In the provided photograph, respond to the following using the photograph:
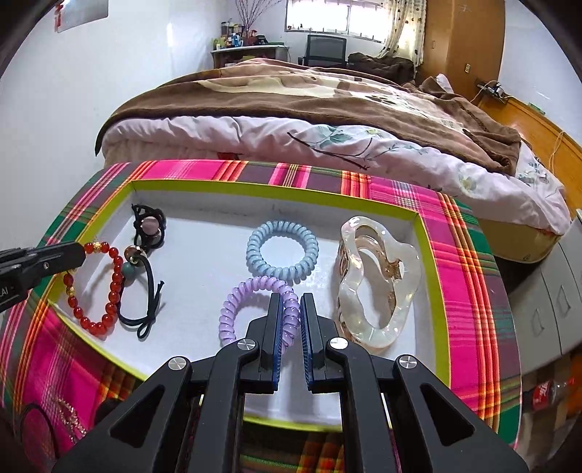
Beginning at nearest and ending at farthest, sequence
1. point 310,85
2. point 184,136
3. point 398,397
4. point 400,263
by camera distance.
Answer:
1. point 398,397
2. point 400,263
3. point 184,136
4. point 310,85

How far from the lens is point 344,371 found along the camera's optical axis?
0.067 metres

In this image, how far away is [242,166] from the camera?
0.253m

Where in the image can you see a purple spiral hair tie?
(251, 301)

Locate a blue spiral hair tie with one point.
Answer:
(281, 251)

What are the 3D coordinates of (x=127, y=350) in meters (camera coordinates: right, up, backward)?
(-0.112, -0.073, -0.112)

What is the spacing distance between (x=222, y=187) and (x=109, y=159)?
0.717 m

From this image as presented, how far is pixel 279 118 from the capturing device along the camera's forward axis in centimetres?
50.6

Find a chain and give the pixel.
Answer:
(70, 418)

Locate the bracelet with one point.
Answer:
[113,287]

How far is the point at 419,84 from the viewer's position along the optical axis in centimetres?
160.2

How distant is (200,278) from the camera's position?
15.4cm

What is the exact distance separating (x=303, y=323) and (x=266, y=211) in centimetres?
10.9

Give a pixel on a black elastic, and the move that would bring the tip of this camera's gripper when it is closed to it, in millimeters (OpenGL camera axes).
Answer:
(150, 297), offset (-97, 0, 0)

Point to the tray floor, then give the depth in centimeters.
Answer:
(203,255), 16.7 centimeters

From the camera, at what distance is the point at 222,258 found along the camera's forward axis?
166mm

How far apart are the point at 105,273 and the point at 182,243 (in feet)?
0.272

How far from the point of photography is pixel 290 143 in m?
0.464

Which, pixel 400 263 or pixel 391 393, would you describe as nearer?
pixel 391 393

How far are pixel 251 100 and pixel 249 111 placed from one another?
12.2 cm

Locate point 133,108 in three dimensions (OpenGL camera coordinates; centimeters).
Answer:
(-50.0, 43.4, -48.5)

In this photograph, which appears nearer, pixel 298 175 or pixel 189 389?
pixel 189 389

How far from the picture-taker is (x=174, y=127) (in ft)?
1.593
